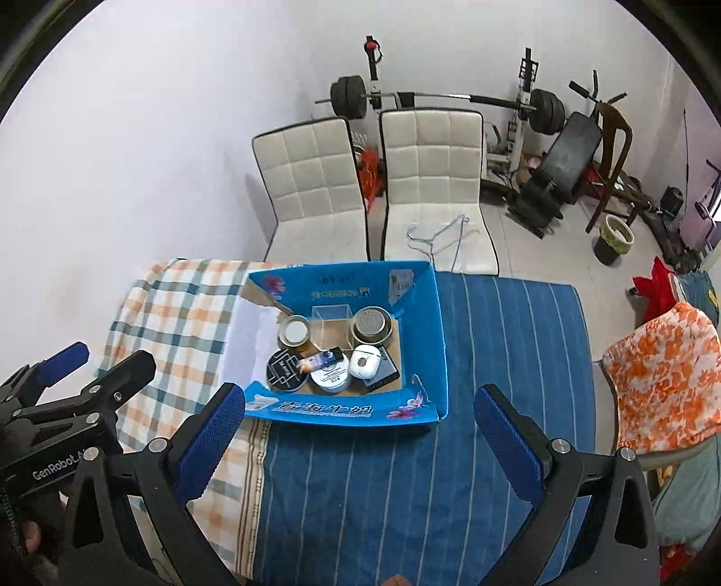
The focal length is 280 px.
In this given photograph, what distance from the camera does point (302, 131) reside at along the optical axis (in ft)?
2.85

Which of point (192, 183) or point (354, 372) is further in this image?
point (192, 183)

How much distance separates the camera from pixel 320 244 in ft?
3.47

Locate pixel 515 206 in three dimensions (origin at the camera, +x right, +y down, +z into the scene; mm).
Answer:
(976, -617, 1441)

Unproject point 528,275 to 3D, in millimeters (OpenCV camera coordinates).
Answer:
(930, -166, 1303)

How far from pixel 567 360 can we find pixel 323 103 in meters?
2.10

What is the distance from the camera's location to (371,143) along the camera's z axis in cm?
170.4

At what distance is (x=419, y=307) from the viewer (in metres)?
0.43

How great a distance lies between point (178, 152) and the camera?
0.69 metres

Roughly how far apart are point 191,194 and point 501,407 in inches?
41.54

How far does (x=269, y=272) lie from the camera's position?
466 millimetres

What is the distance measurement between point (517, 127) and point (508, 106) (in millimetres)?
196

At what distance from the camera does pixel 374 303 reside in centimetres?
49.0

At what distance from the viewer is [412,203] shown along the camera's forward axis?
42.49 inches

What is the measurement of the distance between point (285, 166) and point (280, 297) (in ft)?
2.38

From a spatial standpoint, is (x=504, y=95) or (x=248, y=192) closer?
(x=248, y=192)

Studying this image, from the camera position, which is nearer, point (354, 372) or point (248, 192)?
point (354, 372)

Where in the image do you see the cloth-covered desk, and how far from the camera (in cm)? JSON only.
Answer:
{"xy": [405, 496], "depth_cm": 34.7}
